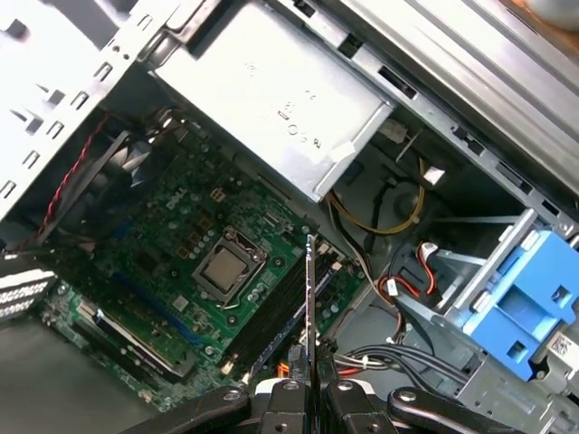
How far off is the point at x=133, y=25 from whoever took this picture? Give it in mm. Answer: 208 mm
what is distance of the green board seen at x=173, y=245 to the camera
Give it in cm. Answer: 36.3 cm
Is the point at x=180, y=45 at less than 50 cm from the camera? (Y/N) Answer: Y
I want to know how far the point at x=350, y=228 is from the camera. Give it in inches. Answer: 14.7 in
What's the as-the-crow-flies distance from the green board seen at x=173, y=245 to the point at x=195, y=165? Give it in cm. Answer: 8.5 cm
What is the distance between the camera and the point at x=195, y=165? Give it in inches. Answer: 14.3 in
